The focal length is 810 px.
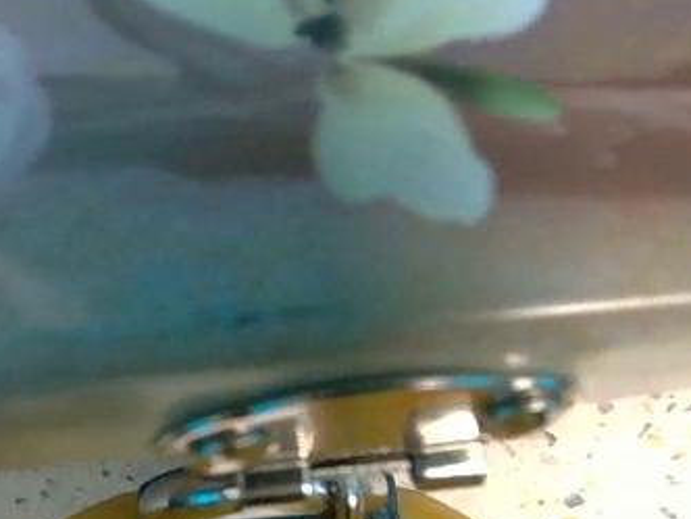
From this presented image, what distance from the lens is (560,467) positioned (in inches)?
5.10

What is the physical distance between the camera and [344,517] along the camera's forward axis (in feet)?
0.244

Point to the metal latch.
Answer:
(390, 411)

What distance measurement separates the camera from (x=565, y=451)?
0.427ft

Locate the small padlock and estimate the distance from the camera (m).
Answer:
[254,499], 0.067 m

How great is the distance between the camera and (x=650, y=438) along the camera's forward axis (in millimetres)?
133

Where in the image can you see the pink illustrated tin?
(213, 61)

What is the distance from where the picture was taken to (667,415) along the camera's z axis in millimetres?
134

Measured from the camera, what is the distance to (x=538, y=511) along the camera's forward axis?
128 millimetres
